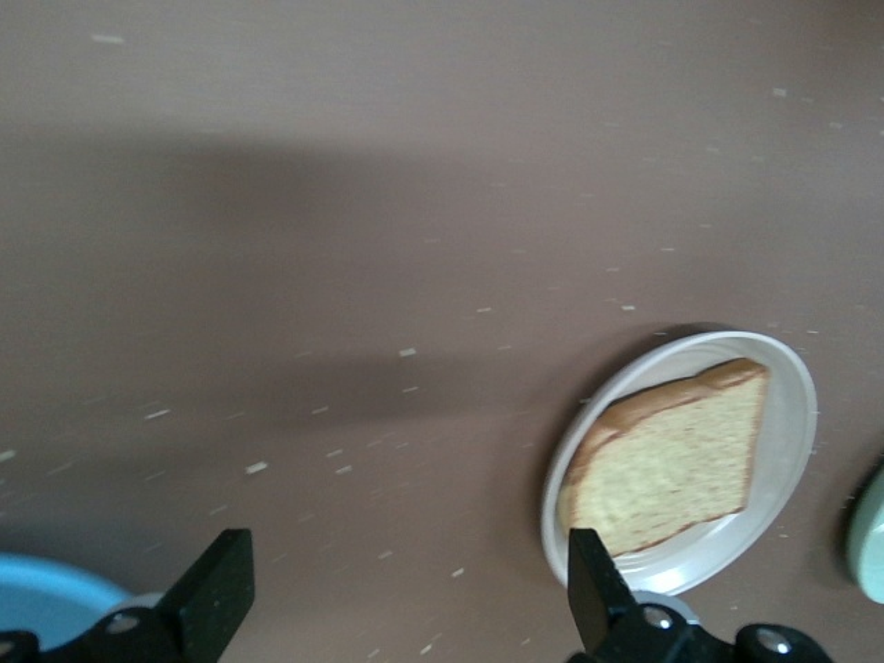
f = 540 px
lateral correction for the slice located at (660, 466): right
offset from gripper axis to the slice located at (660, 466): right by 151 mm, down by 38 mm
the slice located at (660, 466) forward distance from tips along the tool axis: 183 mm
